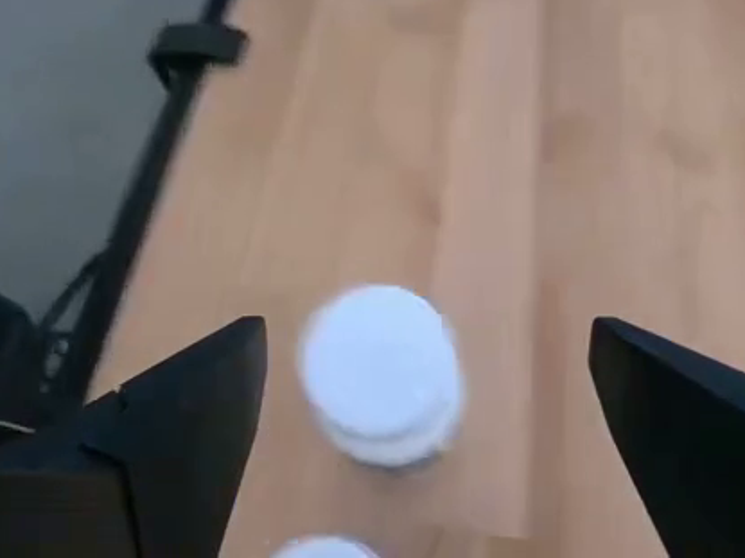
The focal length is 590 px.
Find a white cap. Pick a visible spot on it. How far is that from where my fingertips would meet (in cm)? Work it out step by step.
Where the fingertips would meet: pixel (438, 337), depth ~ 10.9 cm
White cap: pixel (381, 381), depth ~ 16.1 cm
Forward = object depth - fingertip depth = 16.1 - 10.9 = 5.2 cm
Right of the fingertips ~ -1.1 cm
Down from the fingertips ~ 2.1 cm
Distance = sqrt(forward**2 + right**2 + down**2) = sqrt(5.2**2 + (-1.1)**2 + 2.1**2) = 5.7 cm
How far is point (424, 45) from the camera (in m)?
0.35
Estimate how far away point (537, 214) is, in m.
0.28
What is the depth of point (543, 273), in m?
0.27
